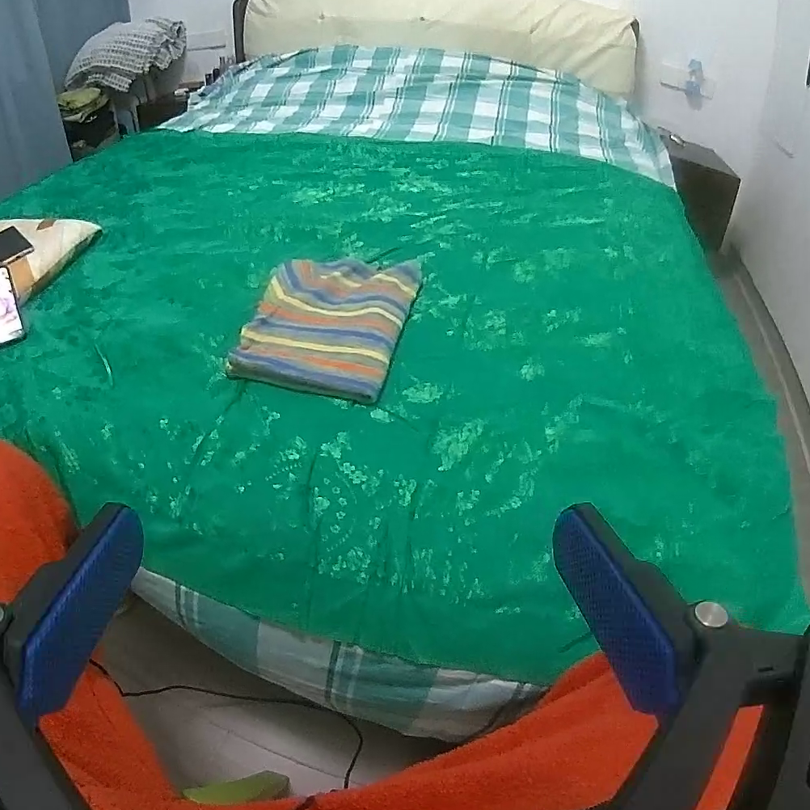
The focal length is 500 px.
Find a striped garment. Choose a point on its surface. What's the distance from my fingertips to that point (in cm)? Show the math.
Where the fingertips would meet: pixel (350, 503), depth: about 12.9 cm
Striped garment: pixel (322, 330), depth: about 63.4 cm
Forward = object depth - fingertip depth = 63.4 - 12.9 = 50.5 cm
Right of the fingertips: about -3.1 cm
Down from the fingertips: about -8.2 cm
Straight-line distance = sqrt(forward^2 + right^2 + down^2) = sqrt(50.5^2 + (-3.1)^2 + (-8.2)^2) = 51.3 cm
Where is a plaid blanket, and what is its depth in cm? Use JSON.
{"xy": [367, 92], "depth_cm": 152.1}
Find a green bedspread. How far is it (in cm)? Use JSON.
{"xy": [573, 355], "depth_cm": 59.0}
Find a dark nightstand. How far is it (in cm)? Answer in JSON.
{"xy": [708, 183], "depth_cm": 134.9}
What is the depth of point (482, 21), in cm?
144.7
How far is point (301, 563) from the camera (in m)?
0.42
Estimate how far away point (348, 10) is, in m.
1.59
